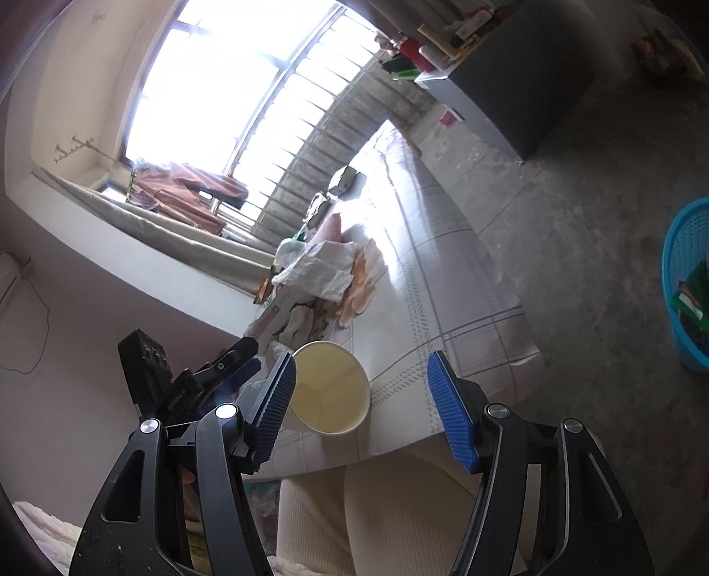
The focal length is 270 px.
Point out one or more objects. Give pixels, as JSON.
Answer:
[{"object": "round blue plastic basket", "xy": [686, 283]}, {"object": "cup", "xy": [329, 390]}]

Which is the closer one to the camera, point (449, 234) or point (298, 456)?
point (449, 234)

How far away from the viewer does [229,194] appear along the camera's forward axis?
6.071 ft

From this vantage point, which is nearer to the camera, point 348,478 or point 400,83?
point 348,478

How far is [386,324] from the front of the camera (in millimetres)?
226

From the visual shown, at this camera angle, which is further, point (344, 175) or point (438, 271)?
point (344, 175)

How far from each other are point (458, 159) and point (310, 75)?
133.3cm

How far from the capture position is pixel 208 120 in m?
1.633

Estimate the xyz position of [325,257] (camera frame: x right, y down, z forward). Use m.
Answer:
(-0.048, -0.046, 0.357)

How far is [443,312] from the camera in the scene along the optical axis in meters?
0.181

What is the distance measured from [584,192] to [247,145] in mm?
2221

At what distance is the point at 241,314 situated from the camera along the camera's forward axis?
134.3 cm

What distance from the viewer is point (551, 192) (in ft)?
2.010

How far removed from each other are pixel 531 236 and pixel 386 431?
696mm

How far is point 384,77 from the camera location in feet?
5.025

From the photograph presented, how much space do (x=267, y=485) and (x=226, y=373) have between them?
4.507ft

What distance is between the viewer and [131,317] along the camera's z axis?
1.057 m

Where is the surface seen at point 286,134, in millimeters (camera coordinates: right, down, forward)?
(-591, -1238, 1818)
